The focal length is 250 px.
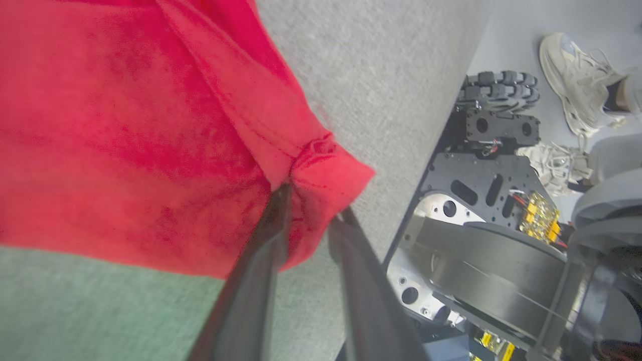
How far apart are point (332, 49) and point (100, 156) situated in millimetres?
93

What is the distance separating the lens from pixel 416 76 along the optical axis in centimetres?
12.0

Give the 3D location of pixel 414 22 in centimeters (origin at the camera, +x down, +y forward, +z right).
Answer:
(-7.2, 11.6, 4.5)

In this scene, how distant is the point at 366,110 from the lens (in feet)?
0.36

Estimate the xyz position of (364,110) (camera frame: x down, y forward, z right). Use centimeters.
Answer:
(-2.8, 11.1, 2.0)

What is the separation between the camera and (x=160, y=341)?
8.6 centimetres

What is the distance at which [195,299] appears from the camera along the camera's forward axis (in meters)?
0.09

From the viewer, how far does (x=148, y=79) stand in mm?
80

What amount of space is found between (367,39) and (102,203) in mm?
118

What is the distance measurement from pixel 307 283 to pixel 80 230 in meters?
0.08

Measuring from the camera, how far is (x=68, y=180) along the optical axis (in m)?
0.07

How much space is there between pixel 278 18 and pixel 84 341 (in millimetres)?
135

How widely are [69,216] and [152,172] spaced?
0.03m

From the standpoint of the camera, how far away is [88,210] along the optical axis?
73mm

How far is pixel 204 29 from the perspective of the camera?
0.259ft

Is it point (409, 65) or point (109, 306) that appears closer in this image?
point (109, 306)

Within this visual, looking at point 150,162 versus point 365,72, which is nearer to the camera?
point 150,162

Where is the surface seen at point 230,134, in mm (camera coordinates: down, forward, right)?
(-14, 90, -33)

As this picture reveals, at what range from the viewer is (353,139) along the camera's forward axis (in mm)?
110

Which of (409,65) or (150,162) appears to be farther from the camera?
(409,65)
